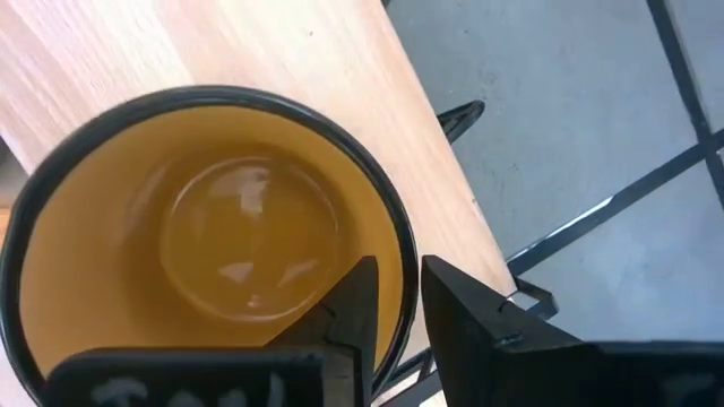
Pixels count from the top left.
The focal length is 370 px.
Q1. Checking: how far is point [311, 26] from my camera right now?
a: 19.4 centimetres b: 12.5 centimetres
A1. a

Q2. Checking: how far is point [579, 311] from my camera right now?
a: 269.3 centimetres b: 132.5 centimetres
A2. b

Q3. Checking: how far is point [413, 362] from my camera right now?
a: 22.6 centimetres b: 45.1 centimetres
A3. a

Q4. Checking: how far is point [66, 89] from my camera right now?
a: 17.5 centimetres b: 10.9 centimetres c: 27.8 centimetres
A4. a

